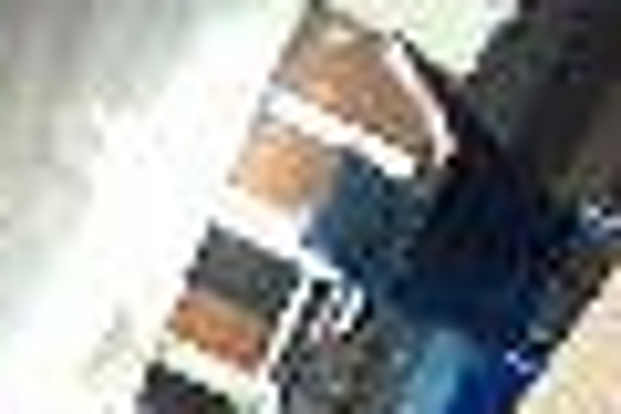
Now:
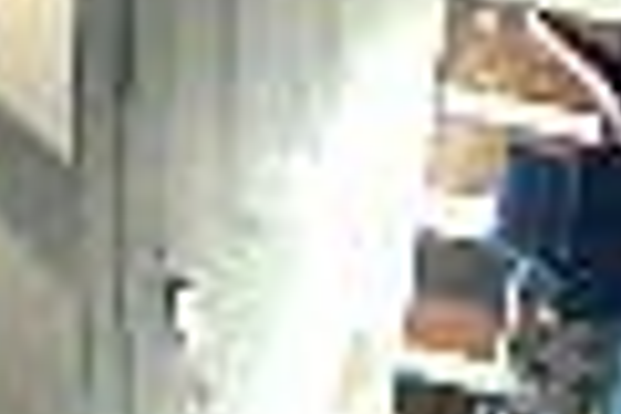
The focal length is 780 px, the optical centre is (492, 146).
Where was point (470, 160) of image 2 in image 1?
[279, 169]
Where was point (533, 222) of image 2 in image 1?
[350, 230]
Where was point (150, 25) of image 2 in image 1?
out of view
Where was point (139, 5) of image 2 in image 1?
out of view
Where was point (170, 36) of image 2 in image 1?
out of view
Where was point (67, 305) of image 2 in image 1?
out of view
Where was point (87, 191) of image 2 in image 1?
out of view
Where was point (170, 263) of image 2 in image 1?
out of view
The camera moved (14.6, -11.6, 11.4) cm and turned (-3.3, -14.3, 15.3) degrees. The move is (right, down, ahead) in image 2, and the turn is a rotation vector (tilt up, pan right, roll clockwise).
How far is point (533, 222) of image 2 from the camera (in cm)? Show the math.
Same point in image 1: (350, 230)
Lens distortion: small
With the camera's turn undone = (350, 230) rotated by (3.3, 14.3, -15.3) degrees = (565, 193)
Parallax in x = 565 − 533 = 32 px
Pixels from centre = 565 − 492 = 73 px
Depth = (focal length × move right − pixels from centre × move ahead) ÷ parallax = (780 × 14.6 − 73 × 11.4) ÷ 32 = (11388 − 832.2) ÷ 32 = 10555.8 ÷ 32 = 329.9 cm
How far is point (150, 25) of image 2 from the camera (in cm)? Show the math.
Same point in image 1: out of view, so can't triangulate
Depth by eye ≈ 400.7 cm
